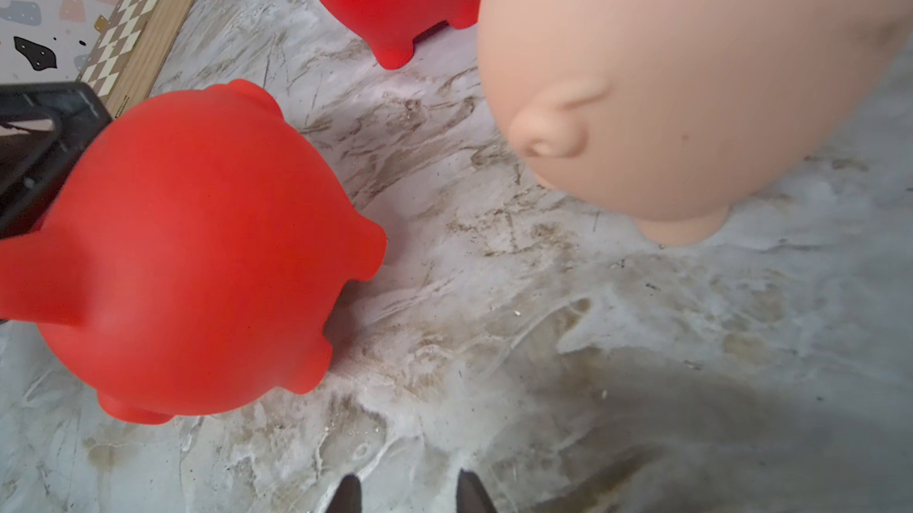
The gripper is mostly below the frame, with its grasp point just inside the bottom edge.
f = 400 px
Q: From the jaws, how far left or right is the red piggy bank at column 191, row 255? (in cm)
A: 6.5 cm to the left
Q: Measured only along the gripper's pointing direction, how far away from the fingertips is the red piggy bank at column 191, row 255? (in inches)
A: 1.7 in
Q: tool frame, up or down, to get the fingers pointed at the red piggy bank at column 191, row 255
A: up
